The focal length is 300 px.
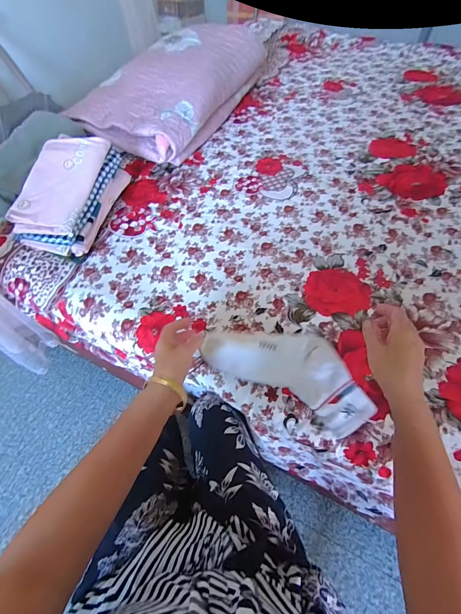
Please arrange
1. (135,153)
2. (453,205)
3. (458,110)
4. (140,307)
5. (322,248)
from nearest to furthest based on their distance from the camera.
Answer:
(140,307)
(322,248)
(453,205)
(135,153)
(458,110)

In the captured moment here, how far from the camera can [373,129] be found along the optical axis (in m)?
0.96

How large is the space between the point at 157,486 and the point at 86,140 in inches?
29.20

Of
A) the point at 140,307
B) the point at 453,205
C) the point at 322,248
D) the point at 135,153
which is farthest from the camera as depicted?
the point at 135,153

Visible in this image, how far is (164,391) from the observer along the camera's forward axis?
1.221 feet

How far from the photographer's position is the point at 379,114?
101.3cm

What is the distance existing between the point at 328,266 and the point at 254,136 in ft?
1.84

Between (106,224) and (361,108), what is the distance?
954 millimetres

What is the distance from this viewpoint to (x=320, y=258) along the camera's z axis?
2.143 ft

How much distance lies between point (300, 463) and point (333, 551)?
0.38 m

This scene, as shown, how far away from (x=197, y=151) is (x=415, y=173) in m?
0.61

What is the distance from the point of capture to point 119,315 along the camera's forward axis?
574 mm

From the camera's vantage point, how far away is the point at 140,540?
0.43m

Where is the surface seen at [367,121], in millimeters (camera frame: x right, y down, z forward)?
(454, -617, 987)

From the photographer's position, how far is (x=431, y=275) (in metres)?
0.62

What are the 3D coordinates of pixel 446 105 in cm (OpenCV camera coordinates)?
(75.9, -70.8, 104.7)

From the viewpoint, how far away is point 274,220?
72.4cm

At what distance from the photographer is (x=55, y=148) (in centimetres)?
67.9

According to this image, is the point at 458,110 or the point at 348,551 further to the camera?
the point at 458,110

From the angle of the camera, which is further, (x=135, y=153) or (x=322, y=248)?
(x=135, y=153)

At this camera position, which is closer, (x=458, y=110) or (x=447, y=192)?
(x=447, y=192)

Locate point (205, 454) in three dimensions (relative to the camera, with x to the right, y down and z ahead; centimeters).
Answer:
(-4.4, 25.5, 51.6)

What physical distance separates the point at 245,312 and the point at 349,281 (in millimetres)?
227
